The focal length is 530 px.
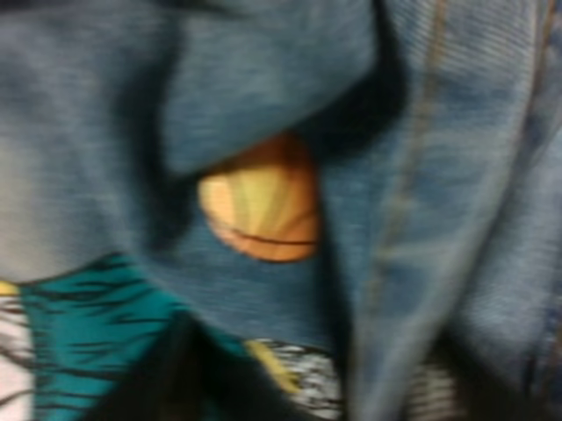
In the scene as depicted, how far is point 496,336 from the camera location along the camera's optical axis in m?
0.113

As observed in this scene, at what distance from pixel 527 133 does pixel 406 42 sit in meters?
0.031

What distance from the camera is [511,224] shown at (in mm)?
110

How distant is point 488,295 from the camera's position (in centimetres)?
11.2

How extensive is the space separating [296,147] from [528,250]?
0.052 metres

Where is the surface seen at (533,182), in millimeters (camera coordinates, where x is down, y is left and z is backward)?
(-6, -50, -108)

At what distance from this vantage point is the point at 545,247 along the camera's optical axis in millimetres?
111

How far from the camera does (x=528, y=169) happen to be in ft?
0.352

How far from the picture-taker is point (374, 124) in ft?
0.335

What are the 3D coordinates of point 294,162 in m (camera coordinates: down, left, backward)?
(-0.010, -0.002, -0.105)

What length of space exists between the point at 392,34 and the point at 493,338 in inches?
2.57

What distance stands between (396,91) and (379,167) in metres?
0.014

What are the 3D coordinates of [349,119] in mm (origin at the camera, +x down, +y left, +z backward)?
(-18, -13, -102)

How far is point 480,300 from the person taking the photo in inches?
4.42

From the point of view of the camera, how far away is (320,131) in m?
0.103

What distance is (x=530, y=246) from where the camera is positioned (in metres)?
0.111
